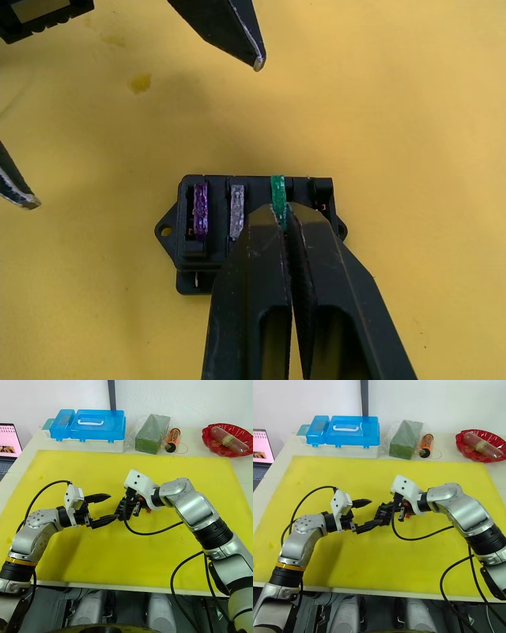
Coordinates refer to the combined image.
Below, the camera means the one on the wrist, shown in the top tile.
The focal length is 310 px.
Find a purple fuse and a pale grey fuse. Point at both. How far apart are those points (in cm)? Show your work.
Purple fuse: at (199, 209), depth ~ 12.2 cm
Pale grey fuse: at (236, 214), depth ~ 12.4 cm
Offset in the image plane ~ 1.5 cm
Depth offset = 12.4 - 12.2 = 0.2 cm
Straight-line distance = sqrt(offset in the image plane**2 + depth offset**2) = sqrt(1.5**2 + 0.2**2) = 1.5 cm
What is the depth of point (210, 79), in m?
0.162
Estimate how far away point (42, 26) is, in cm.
11.0
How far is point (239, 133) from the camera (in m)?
0.152
